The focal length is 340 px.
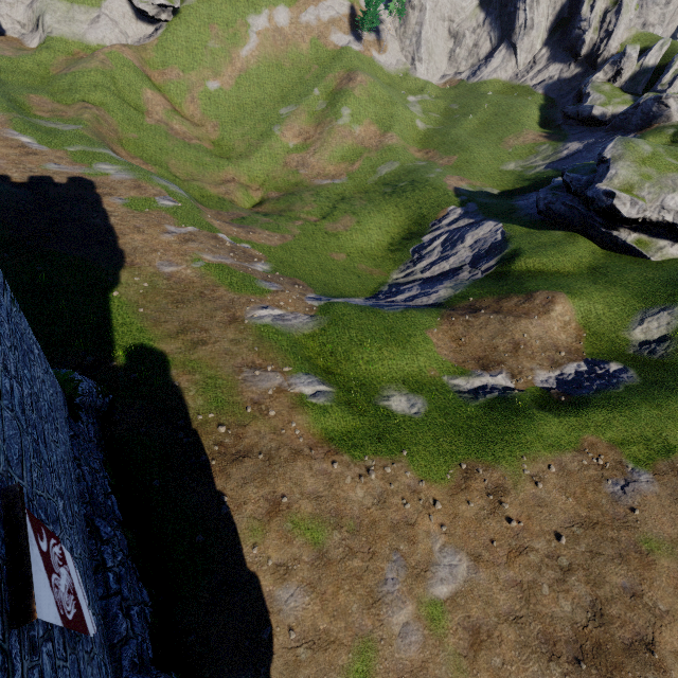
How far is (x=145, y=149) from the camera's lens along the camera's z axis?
134 feet

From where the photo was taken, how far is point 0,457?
4.93 metres

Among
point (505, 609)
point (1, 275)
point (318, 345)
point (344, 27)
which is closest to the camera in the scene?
point (1, 275)

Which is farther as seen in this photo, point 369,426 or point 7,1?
point 7,1

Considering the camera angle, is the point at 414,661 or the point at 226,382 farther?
the point at 226,382

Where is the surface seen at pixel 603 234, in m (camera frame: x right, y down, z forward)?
(23.12, -9.13, 29.66)

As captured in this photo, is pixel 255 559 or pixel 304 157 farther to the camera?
pixel 304 157

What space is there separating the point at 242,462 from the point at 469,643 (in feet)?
34.0

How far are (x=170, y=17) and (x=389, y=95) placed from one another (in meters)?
34.7

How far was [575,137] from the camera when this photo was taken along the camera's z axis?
4931 cm

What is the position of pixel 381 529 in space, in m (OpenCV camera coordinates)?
(1.71, 7.60, 13.55)

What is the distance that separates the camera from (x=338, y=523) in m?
13.2

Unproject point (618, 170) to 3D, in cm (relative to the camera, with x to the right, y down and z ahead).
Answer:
(2210, -1338, 2684)

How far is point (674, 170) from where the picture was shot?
26.5 m

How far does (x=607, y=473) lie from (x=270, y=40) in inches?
2818

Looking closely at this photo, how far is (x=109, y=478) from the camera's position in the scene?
11.8 m

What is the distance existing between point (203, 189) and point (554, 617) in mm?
47419

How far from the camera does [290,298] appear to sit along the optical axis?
82.9 feet

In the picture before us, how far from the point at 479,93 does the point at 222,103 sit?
44448 mm

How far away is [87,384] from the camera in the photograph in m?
13.1

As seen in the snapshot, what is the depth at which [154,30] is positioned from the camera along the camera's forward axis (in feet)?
165

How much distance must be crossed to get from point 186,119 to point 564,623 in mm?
63462

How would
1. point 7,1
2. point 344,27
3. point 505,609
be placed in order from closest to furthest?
point 505,609 → point 7,1 → point 344,27
